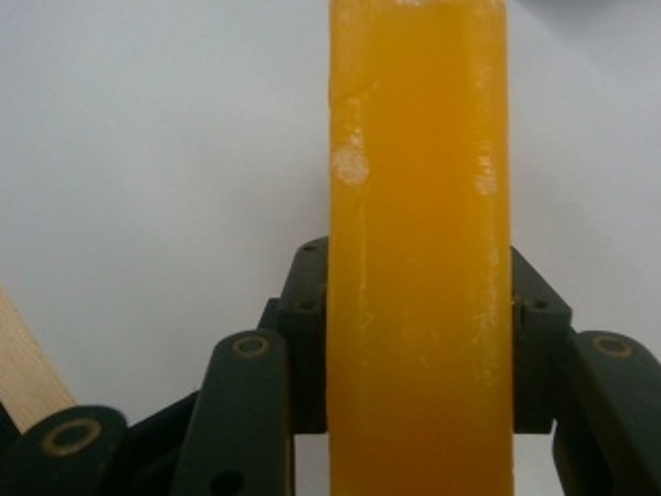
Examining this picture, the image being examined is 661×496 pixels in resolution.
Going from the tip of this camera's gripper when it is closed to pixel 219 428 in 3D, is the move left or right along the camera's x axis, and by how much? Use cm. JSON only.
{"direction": "left", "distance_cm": 3.1}

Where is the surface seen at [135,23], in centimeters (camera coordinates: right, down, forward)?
(-8.3, -9.6, 19.7)

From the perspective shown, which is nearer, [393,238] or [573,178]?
[393,238]

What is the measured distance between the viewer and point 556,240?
17.2 cm

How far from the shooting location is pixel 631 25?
18.6cm

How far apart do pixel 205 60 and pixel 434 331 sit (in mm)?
170

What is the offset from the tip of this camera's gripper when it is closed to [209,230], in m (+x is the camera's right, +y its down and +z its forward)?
(-0.064, -0.013, 0.069)

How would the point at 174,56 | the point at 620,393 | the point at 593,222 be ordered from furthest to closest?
the point at 174,56 → the point at 593,222 → the point at 620,393

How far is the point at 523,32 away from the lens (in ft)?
0.616

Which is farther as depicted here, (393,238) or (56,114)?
(56,114)

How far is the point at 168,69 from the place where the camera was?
193 mm

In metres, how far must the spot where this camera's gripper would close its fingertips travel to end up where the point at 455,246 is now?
0.044

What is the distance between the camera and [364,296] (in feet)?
0.227

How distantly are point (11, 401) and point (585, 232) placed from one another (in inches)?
8.90

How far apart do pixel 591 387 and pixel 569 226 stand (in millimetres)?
130

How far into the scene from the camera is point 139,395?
17.0cm

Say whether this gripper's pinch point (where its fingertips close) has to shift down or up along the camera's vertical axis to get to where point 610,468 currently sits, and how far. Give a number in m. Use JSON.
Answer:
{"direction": "down", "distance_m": 0.021}

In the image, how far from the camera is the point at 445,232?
2.67 inches

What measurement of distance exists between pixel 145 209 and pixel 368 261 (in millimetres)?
139

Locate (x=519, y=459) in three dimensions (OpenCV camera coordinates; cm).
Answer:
(7.0, 7.8, 16.0)

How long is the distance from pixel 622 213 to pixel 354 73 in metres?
0.155

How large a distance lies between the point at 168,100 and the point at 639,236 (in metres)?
0.200

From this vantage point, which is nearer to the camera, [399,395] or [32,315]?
[399,395]

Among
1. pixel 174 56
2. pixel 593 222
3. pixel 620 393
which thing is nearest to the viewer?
pixel 620 393

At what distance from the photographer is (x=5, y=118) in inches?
7.55

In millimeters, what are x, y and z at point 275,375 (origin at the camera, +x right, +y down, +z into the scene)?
(-8, 18, 66)

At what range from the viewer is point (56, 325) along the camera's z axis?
0.577 feet
